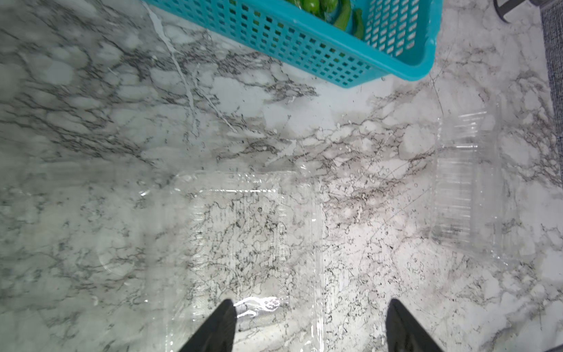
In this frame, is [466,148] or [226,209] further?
[466,148]

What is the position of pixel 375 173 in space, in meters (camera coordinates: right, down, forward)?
(0.127, -0.003, 0.297)

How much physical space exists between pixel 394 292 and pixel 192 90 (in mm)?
331

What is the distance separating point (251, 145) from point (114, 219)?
140 mm

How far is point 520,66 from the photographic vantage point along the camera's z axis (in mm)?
411

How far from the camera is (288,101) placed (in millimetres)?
276

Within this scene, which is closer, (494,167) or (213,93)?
(213,93)

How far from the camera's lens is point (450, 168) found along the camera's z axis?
0.333 metres

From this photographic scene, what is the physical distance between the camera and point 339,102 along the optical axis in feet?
0.964

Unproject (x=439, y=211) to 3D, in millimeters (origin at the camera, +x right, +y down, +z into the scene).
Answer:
(236, 50, 318)

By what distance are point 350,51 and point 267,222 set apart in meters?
0.178

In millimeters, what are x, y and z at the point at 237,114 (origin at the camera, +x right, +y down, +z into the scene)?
(-46, -63, 259)

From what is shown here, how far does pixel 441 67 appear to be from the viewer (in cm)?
35.1

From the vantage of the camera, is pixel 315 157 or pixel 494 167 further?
pixel 494 167

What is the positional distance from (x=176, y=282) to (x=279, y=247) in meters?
0.103

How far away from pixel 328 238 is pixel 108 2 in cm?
31.6

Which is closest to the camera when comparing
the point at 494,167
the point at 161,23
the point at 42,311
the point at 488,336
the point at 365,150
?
the point at 42,311

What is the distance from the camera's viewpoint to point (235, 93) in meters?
0.261

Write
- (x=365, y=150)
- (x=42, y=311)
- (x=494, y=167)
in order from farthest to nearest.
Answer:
(x=494, y=167) → (x=365, y=150) → (x=42, y=311)

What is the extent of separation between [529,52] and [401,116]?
38.8cm

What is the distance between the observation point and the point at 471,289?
31.8 centimetres

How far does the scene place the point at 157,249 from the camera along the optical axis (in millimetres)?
227

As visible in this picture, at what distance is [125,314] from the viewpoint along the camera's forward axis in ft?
0.708
